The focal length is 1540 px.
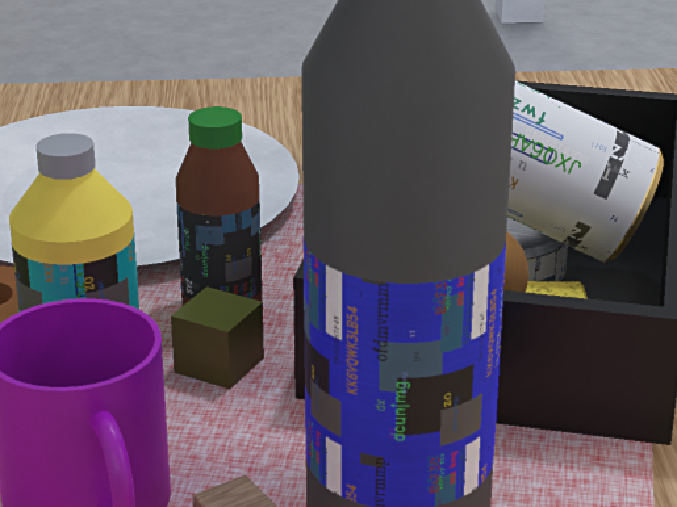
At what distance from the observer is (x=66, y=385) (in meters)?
0.770

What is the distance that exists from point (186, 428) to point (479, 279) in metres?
0.232

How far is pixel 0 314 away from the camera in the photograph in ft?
2.876

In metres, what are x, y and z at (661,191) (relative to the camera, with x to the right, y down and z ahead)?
(0.220, -0.042, 1.045)

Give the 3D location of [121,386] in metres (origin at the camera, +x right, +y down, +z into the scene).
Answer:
(-0.097, 0.060, 0.691)

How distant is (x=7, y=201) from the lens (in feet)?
3.409

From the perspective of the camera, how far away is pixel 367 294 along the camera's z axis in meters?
0.637

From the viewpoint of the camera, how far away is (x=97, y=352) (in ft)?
2.506

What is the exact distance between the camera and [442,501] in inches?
27.04

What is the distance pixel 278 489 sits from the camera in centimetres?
76.4

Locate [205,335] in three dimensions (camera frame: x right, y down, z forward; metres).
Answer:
(-0.072, 0.045, 0.834)

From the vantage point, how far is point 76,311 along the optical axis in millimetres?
753

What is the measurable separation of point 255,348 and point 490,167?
0.902 feet

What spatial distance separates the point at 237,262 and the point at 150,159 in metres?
0.241

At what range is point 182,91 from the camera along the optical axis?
1225mm
